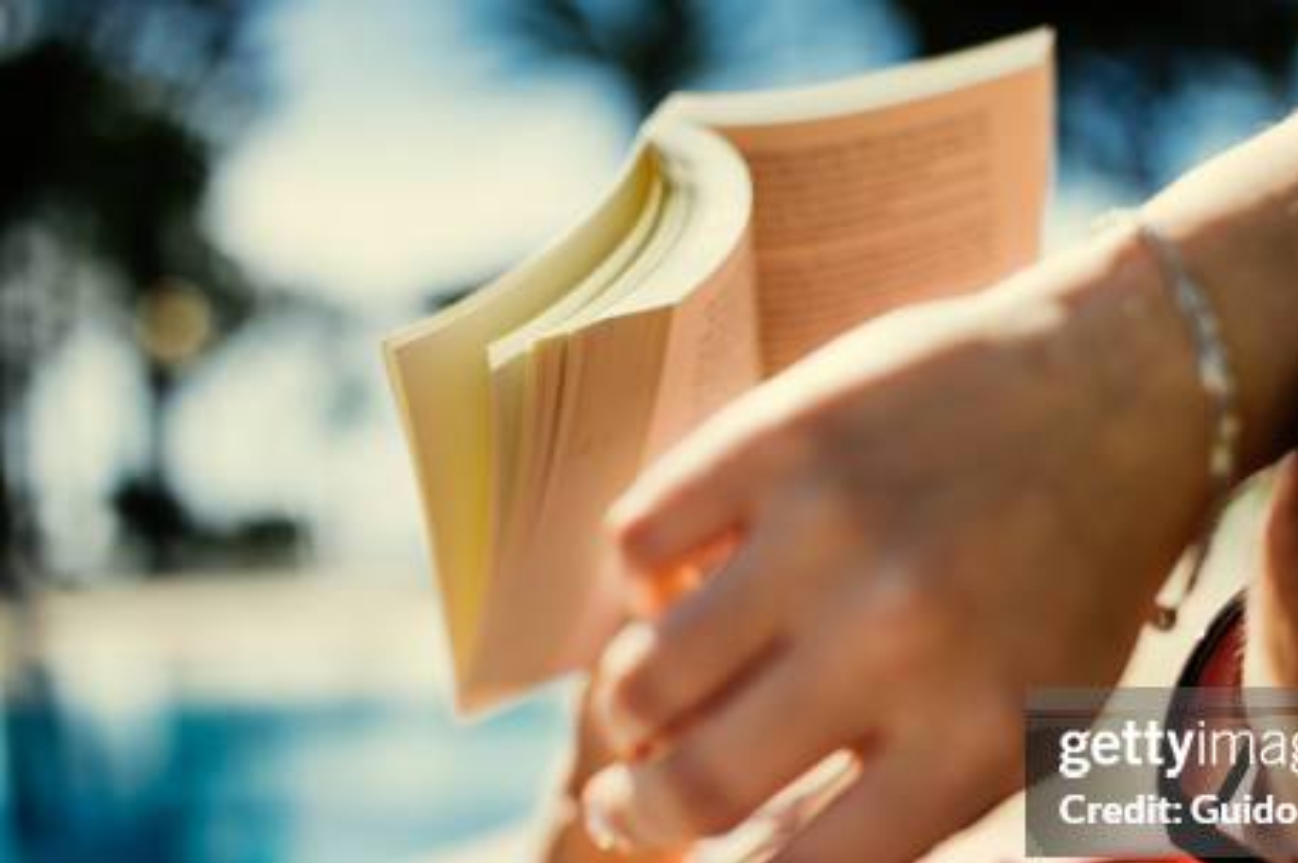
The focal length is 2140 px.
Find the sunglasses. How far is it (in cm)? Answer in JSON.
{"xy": [1236, 779], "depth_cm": 40.4}
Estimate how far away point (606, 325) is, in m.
0.404
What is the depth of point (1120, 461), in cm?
33.8
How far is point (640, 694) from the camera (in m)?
0.329
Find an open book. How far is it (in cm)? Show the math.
Position in the image: (694, 316)
Edge pixels: (433, 543), (1046, 32)
Apparent size = sqrt((1046 - 433)^2 + (543 - 32)^2) = 798 px
Real size ≈ 17.4 cm
Depth = focal length * real size / apparent size = 2140 * 17.4 / 798 = 46.7 cm
